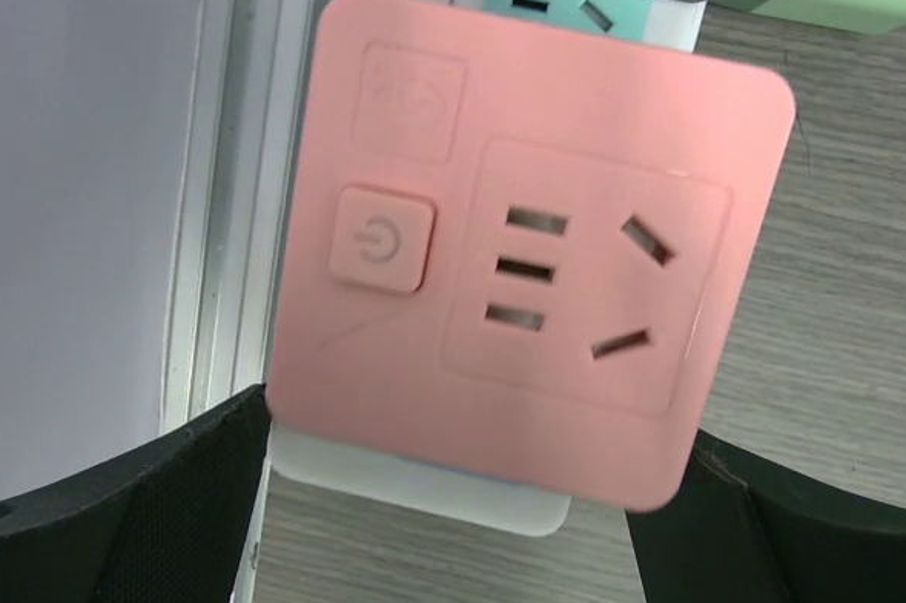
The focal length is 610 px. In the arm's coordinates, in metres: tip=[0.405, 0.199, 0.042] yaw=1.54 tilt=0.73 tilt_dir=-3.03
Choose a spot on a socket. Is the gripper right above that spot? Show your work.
Socket: pixel (596, 181)
Where the gripper would land: (457, 376)
Gap right in the image: about 0.028 m
Gap up in the image: about 0.048 m
Image right, in the arm's axes = (cos(yaw), sin(yaw)) = (cos(1.54), sin(1.54)) = (0.031, 1.000)
Image up, in the arm's axes = (-sin(yaw), cos(yaw)) = (-1.000, 0.031)
Move = gap right * image right + gap up * image up = 0.028 * (0.031, 1.000) + 0.048 * (-1.000, 0.031) = (-0.047, 0.029) m
Goal = tip + move = (0.405, 0.199) + (-0.047, 0.029) = (0.358, 0.228) m
Distance to move = sqrt((-0.047)^2 + 0.029^2) = 0.055 m
Lined up (within 0.02 m)? 0.055 >= 0.02, so no
